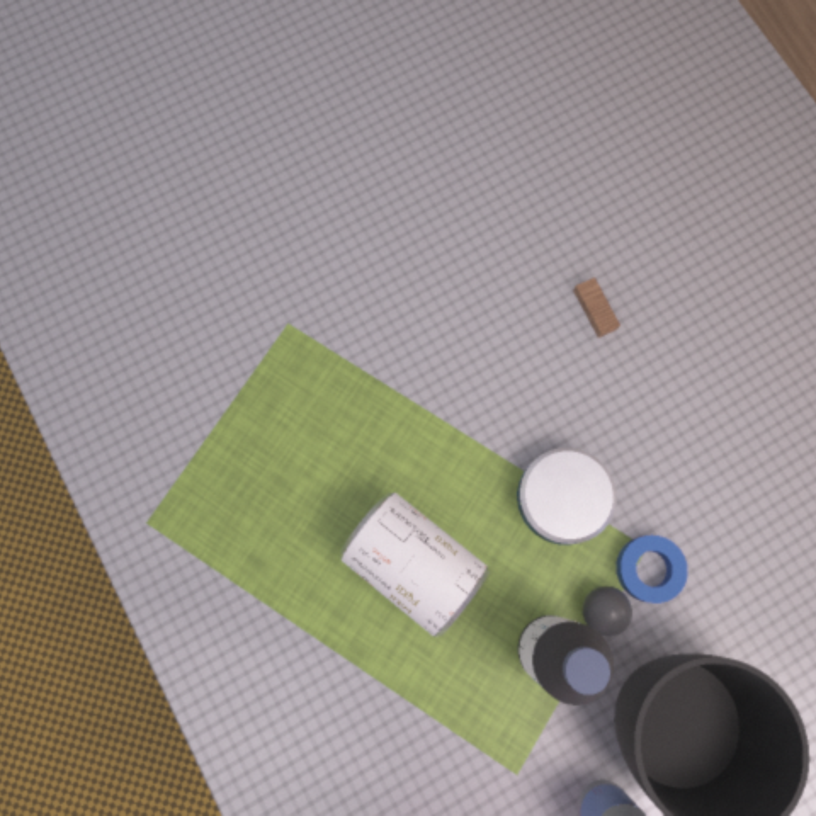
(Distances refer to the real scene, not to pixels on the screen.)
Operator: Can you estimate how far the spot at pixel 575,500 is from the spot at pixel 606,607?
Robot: about 93mm
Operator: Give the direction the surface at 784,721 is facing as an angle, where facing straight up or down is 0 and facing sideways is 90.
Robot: about 88 degrees
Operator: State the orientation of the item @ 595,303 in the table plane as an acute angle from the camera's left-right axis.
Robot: about 66 degrees
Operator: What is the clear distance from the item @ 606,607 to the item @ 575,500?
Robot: about 41mm
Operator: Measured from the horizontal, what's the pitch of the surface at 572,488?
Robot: about 0 degrees
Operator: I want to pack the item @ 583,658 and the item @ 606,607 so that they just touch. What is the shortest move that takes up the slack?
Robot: about 7mm
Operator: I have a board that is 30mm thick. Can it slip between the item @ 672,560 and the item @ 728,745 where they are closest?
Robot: yep
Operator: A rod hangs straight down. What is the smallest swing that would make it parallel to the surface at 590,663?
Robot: about 90 degrees
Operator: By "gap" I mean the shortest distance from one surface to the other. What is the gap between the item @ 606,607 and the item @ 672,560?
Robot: about 6mm
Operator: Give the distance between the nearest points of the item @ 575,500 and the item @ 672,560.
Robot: about 27mm
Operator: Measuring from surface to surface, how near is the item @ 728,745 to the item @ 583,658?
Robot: about 29mm
